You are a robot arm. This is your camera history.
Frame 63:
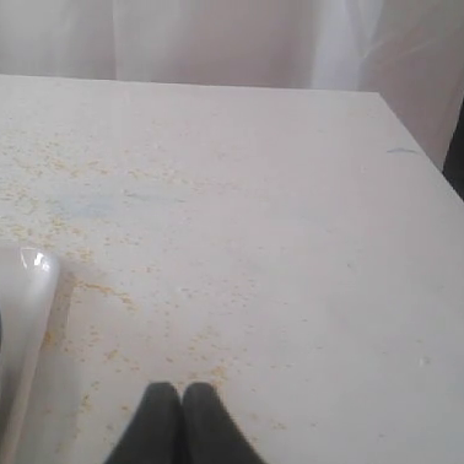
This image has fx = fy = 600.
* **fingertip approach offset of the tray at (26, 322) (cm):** 23
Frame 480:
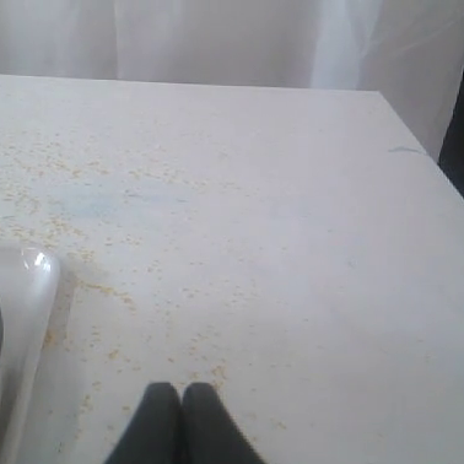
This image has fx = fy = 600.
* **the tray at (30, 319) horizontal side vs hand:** left
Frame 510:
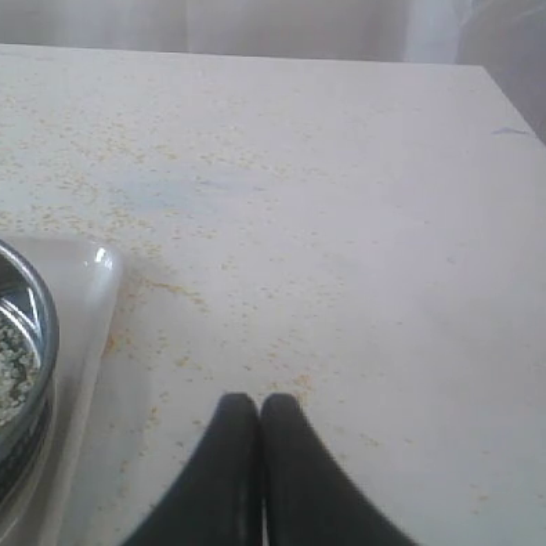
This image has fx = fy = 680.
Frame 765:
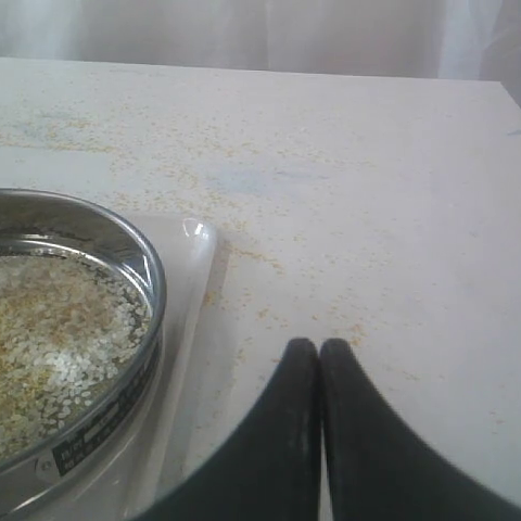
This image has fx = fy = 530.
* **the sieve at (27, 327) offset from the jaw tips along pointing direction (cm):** 18
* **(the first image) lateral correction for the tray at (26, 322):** left
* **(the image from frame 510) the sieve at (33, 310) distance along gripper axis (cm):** 19
